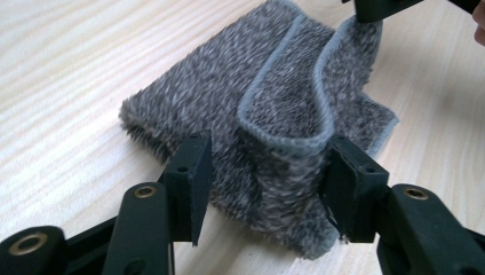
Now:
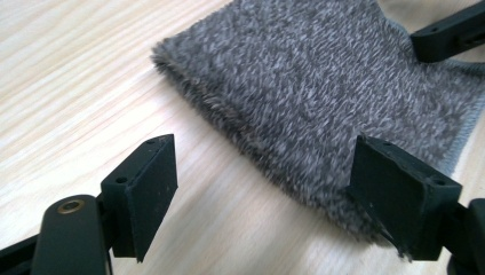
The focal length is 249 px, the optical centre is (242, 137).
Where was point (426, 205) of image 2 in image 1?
on the gripper
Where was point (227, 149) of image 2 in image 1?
hidden
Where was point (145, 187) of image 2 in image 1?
on the gripper
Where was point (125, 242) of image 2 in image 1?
on the gripper
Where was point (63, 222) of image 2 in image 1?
on the gripper
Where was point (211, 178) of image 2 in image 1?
hidden
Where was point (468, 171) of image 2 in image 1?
hidden
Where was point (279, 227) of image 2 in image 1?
out of view
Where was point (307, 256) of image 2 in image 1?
out of view
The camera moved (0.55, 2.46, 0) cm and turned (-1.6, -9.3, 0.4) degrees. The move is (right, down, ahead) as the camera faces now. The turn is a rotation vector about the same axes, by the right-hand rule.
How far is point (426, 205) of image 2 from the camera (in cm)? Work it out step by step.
Same point in image 1: it moves with the camera, so can't triangulate
Estimated depth ≈ 6.3 cm
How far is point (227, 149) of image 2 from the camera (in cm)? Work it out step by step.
Same point in image 1: hidden, so can't triangulate
Estimated depth ≈ 13.3 cm
